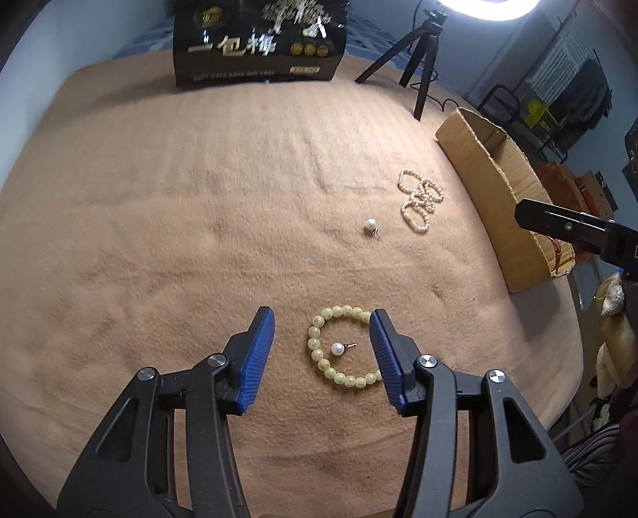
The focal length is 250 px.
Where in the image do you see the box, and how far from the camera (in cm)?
(490, 175), 22.7 cm

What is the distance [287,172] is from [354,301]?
123mm

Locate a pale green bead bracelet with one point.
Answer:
(319,364)

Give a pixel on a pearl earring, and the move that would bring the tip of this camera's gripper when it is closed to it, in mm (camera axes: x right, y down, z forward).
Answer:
[338,349], offset (13, 29, 19)

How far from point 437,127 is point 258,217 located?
0.352 metres

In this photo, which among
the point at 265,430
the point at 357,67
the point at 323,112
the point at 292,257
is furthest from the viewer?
the point at 357,67

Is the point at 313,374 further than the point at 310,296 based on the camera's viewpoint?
No

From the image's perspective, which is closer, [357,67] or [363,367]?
[363,367]

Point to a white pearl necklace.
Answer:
[420,199]

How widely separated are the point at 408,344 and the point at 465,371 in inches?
5.77

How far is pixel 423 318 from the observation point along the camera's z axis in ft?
0.593

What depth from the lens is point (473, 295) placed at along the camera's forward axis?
206 millimetres

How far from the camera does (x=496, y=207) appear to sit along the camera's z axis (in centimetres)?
23.0

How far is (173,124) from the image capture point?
0.661 feet

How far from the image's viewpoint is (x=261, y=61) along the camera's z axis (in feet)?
0.796

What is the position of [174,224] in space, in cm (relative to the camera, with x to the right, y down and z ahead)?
(-10.8, -2.0, 16.0)

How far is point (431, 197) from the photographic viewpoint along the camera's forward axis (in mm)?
247

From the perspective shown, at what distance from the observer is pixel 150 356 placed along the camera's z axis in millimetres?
118

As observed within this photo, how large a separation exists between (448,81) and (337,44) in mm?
1953

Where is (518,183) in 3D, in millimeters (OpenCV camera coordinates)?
(351, -118, 312)

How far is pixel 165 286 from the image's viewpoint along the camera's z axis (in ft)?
0.460
